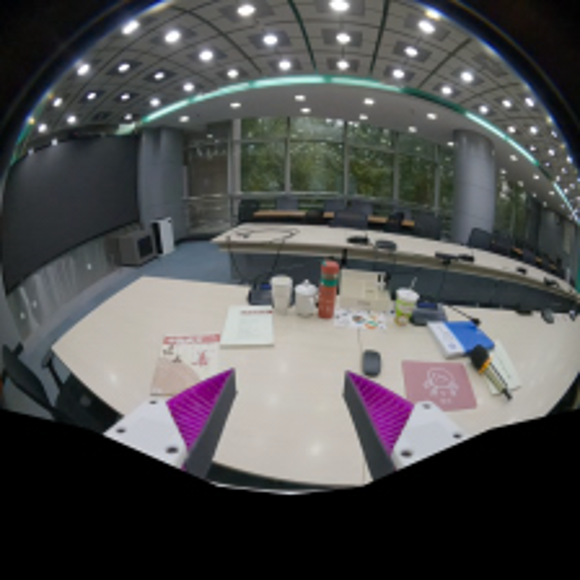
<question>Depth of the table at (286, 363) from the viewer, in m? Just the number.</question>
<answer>0.66</answer>
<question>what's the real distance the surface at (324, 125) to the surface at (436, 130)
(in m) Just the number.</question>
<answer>2.71</answer>
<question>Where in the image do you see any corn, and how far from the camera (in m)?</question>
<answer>not in this picture</answer>
